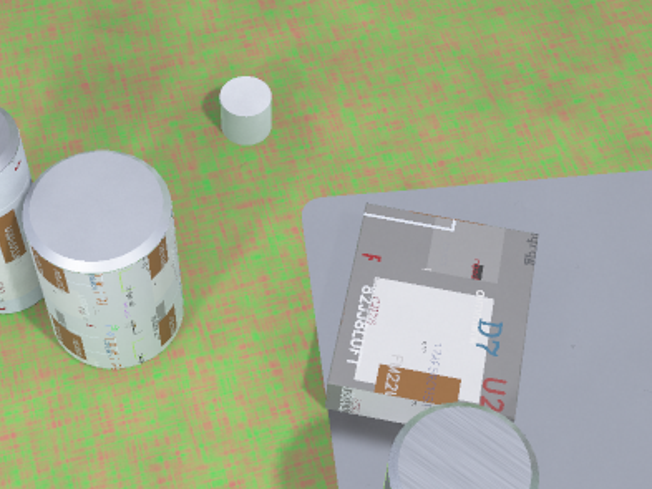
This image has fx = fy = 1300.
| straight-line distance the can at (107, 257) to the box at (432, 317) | 18 centimeters |
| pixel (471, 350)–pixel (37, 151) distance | 30 centimeters |
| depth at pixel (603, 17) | 87 centimeters |
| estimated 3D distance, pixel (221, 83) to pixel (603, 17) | 26 centimeters |
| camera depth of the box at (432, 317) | 71 centimeters |
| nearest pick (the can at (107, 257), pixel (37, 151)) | The can at (107, 257) |
